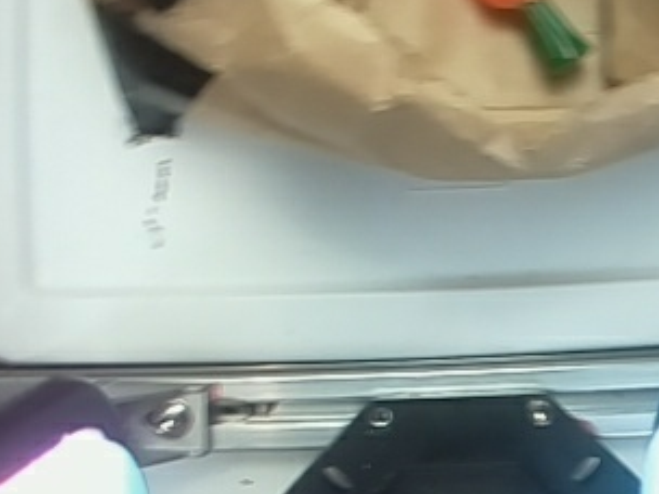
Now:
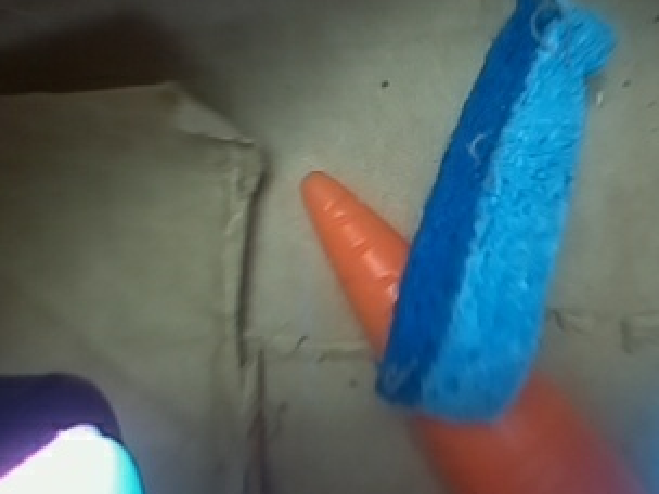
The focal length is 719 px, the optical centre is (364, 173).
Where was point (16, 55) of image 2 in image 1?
out of view
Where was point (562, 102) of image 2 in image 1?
out of view
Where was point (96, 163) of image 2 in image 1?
out of view
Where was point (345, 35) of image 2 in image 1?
out of view
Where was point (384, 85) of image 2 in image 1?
out of view
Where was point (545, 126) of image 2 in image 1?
out of view
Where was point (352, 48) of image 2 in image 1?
out of view
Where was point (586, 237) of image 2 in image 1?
out of view
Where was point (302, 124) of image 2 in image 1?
out of view
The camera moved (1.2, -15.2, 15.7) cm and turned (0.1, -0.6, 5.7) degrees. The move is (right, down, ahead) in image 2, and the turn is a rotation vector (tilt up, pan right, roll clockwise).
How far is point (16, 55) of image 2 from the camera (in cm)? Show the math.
Same point in image 1: out of view, so can't triangulate
Estimated depth ≈ 14.5 cm
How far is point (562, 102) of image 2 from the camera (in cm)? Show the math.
Same point in image 1: out of view, so can't triangulate
Estimated depth ≈ 11.8 cm
